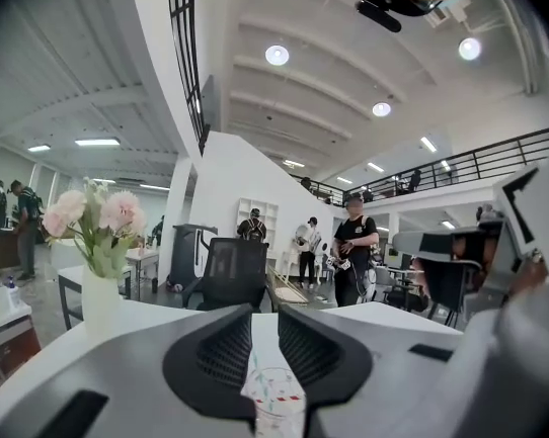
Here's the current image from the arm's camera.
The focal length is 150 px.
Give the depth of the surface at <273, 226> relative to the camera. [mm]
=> Approx. 4082 mm
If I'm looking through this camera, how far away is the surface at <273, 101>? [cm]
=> Approx. 569.9 cm
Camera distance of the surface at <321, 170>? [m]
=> Approx. 9.749 m
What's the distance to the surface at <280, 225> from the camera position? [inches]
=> Approx. 165.4 in
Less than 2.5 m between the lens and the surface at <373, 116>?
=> No
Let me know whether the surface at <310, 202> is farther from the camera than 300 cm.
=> Yes
